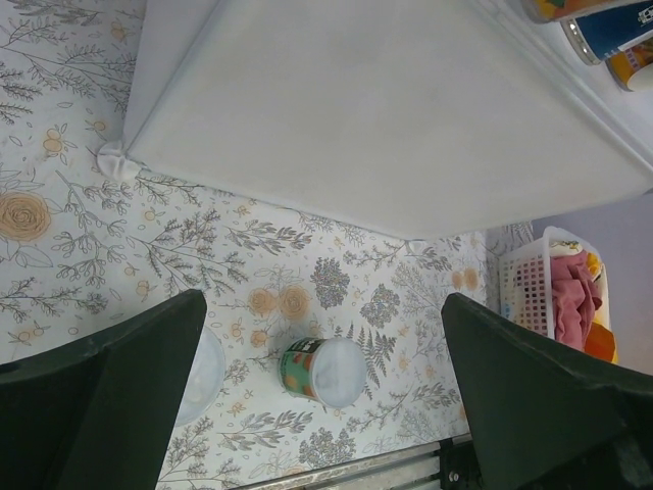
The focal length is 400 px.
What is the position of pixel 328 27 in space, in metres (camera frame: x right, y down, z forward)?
(0.000, -0.106, 0.187)

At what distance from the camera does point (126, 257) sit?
0.350 metres

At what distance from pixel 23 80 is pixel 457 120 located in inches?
13.59

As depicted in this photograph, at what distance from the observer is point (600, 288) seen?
28.18 inches

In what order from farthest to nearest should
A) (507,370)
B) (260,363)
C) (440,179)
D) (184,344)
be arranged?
(260,363) > (440,179) > (184,344) > (507,370)

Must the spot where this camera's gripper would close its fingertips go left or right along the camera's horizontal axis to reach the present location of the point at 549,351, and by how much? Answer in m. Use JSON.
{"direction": "right", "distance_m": 0.054}

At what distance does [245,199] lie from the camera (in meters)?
0.433

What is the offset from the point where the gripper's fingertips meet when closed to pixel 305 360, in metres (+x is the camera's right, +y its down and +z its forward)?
(-0.019, 0.089, 0.237)

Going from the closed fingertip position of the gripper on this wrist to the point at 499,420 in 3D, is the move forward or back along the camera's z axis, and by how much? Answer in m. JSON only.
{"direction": "back", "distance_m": 0.048}

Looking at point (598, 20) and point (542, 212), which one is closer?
point (598, 20)

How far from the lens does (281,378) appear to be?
422 mm

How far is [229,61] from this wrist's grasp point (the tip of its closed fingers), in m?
0.146

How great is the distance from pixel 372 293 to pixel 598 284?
1.555 ft

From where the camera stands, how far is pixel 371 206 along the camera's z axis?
44.4 centimetres

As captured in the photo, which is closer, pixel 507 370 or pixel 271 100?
pixel 507 370

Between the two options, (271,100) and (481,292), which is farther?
(481,292)

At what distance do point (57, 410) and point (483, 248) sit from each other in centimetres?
72.0

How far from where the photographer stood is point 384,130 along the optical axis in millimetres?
281

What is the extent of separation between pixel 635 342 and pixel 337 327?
0.625 metres

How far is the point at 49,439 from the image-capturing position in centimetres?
6.8

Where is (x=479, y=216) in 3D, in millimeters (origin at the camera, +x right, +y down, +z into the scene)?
(172, -39, 455)

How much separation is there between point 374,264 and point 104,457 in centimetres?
46.8

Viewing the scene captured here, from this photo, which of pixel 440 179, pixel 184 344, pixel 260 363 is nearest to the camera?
pixel 184 344

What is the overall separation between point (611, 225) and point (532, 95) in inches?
28.16

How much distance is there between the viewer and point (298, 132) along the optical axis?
0.948 ft

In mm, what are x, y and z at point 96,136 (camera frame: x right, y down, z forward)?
(-207, -102, 350)

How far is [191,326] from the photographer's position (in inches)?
5.40
